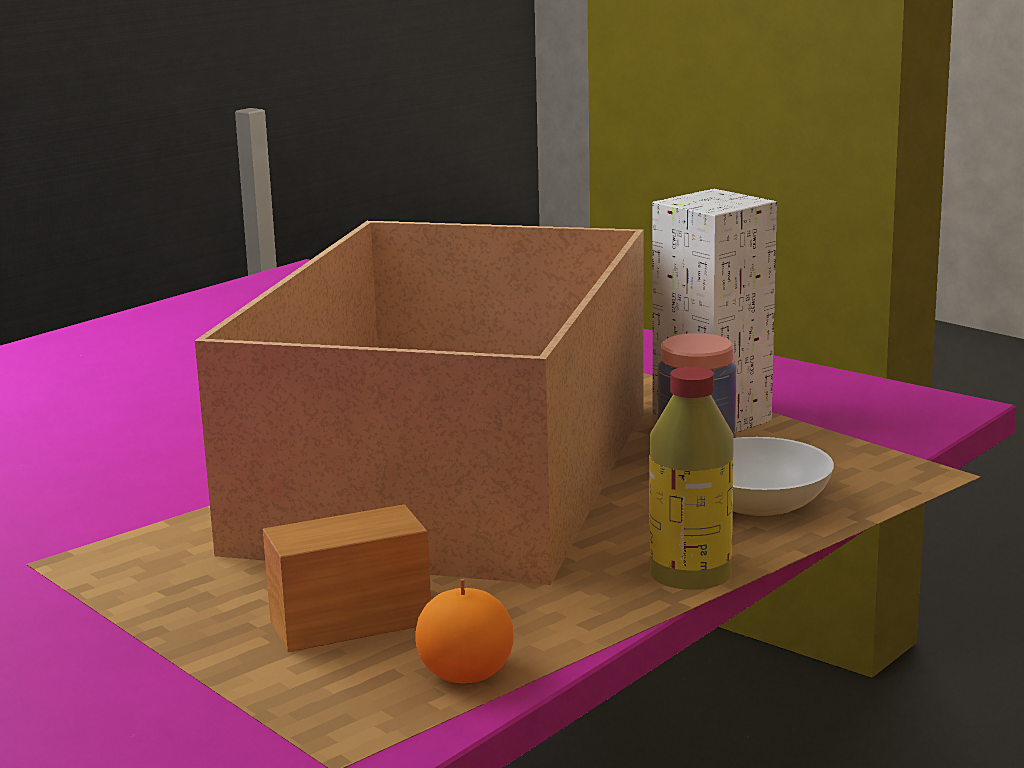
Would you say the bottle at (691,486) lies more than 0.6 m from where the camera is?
Yes.

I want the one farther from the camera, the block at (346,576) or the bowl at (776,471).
bowl

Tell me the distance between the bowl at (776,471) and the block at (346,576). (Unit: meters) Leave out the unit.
0.41

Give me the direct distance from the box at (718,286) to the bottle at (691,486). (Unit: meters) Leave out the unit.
0.31

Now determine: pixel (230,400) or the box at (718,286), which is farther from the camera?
box at (718,286)

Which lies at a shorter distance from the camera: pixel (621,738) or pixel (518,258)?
pixel (518,258)

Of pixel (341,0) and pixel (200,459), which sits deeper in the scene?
pixel (341,0)

